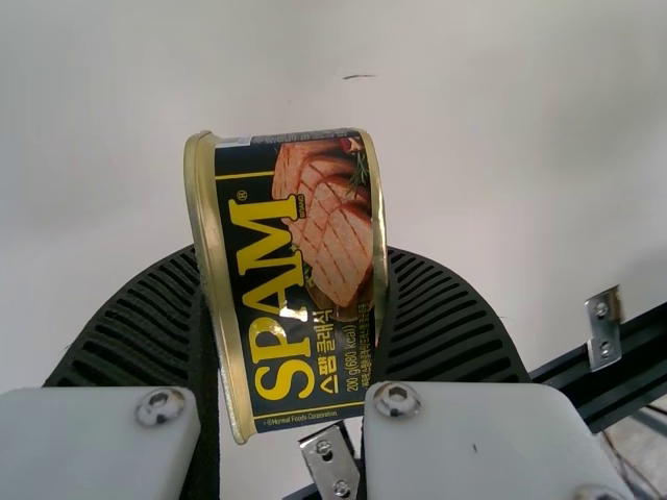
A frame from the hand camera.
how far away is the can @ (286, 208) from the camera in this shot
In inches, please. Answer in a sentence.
The can @ (286, 208) is at a depth of 4.0 inches.
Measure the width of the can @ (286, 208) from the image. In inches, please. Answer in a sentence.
From the image, the width of the can @ (286, 208) is estimated at 1.9 inches.
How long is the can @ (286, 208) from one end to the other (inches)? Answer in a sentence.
The estimate for the length of the can @ (286, 208) is 3.2 inches.
